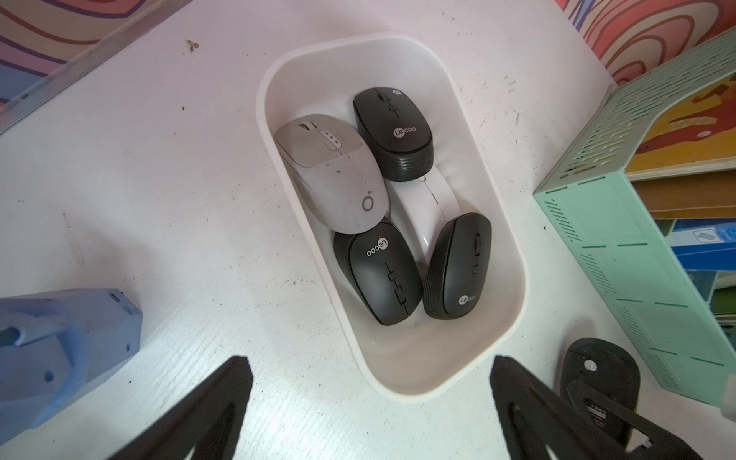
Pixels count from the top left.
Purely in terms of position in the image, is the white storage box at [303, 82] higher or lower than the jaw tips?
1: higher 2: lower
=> 1
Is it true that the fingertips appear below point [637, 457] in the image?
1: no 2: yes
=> 1
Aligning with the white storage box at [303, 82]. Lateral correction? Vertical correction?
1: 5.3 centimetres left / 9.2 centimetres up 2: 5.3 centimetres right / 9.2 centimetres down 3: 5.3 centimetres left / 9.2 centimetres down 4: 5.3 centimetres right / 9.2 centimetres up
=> 1
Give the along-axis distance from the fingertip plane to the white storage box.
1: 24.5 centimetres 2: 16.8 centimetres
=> 2
